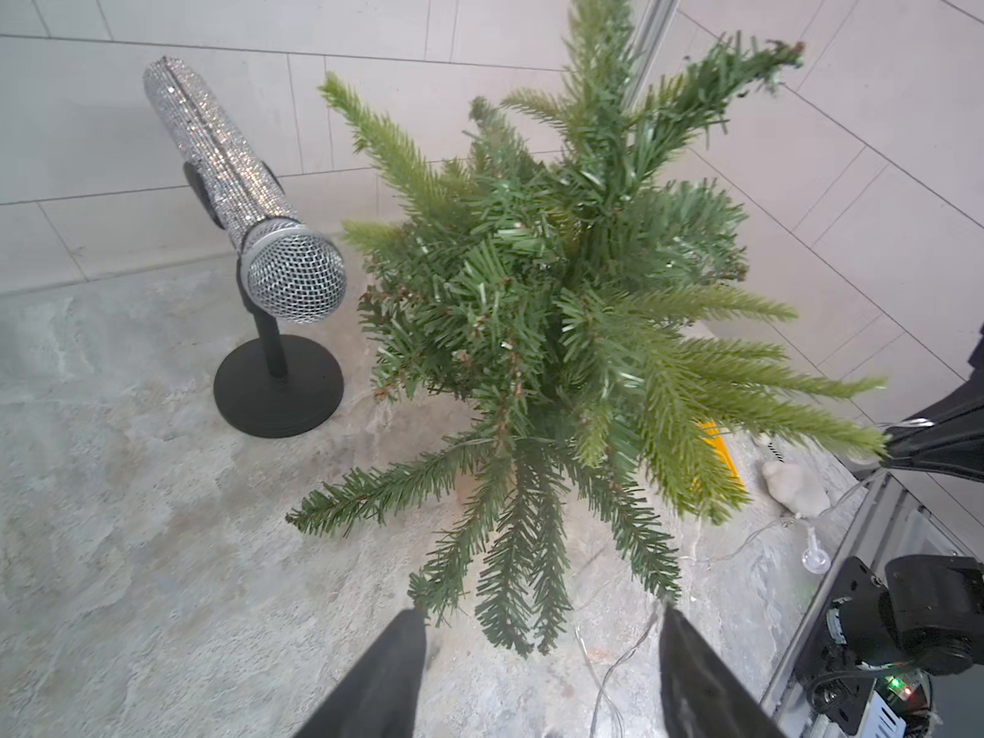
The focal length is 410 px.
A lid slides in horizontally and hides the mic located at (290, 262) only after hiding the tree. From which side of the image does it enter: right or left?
right
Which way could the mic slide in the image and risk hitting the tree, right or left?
right
